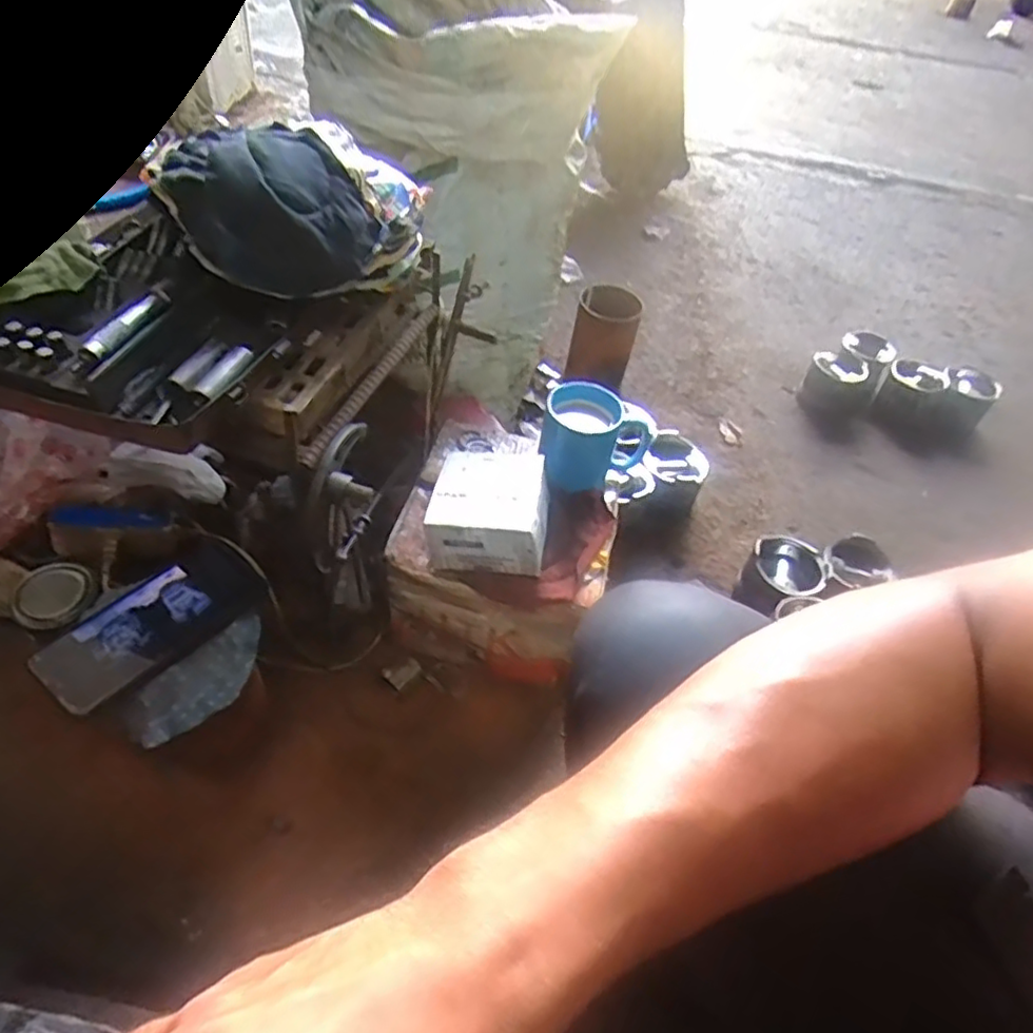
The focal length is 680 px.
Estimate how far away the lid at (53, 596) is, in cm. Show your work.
Opposite edges: (12, 596), (96, 596)
True size ≈ 7.8 cm
Size in the image = 96 − 12 = 84 px
Distance from the camera = focal length × true size ÷ size in the image = 680 × 7.8 ÷ 84 = 63.1 cm
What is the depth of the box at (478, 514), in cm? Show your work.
Opposite edges: (486, 452), (486, 571)
True size ≈ 11.7 cm
Size in the image = 571 − 452 = 119 px
Distance from the camera = focal length × true size ÷ size in the image = 680 × 11.7 ÷ 119 = 66.9 cm
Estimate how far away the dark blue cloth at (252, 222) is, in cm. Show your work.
Opposite edges: (167, 211), (372, 212)
True size ≈ 16.9 cm
Size in the image = √((372 − 167)² + (212 − 211)²) = 205 px
Distance from the camera = focal length × true size ÷ size in the image = 680 × 16.9 ÷ 205 = 56.1 cm
